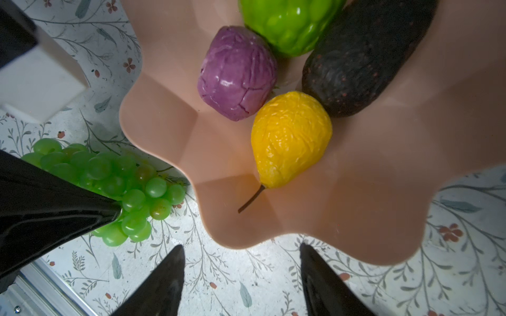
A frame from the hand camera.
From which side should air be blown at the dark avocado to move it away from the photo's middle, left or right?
left
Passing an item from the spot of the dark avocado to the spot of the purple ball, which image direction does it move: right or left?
left
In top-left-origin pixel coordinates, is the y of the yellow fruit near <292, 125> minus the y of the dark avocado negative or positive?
positive
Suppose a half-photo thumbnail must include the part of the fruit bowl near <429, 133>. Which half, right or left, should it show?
right
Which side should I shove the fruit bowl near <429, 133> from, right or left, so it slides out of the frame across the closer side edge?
left
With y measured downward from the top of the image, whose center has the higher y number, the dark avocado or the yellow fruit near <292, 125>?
the yellow fruit
